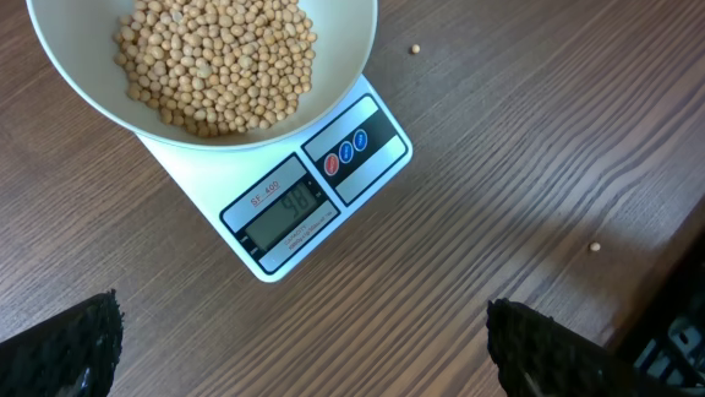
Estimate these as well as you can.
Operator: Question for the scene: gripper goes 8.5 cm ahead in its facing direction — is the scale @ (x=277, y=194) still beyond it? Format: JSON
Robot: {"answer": true}
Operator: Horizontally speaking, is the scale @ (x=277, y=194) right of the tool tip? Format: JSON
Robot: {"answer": false}
